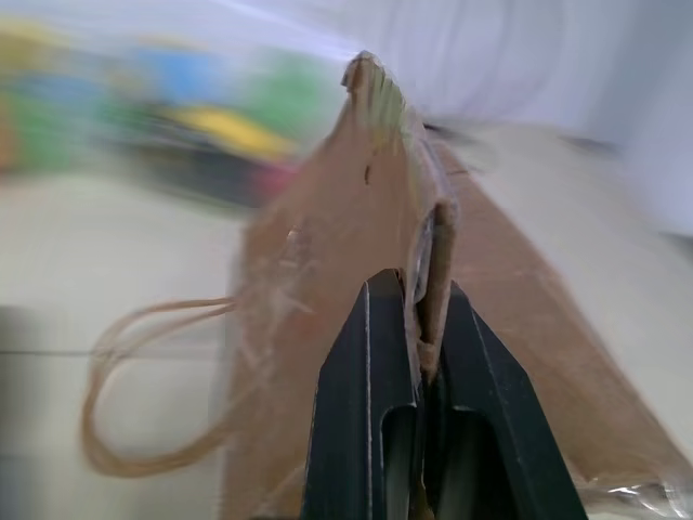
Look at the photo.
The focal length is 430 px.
the point at (442, 446) camera distance:
0.063 meters
the point at (367, 353) depth value:
0.066 meters
depth at the point at (407, 306):
0.071 meters
the point at (403, 361) depth from viewpoint:
0.064 meters
distance camera to the point at (379, 378):
0.062 meters
viewer distance to the point at (440, 444):
0.063 meters
the point at (345, 354) range from camera:
0.066 meters
dist the point at (407, 306) to the point at (367, 353):
0.011 meters
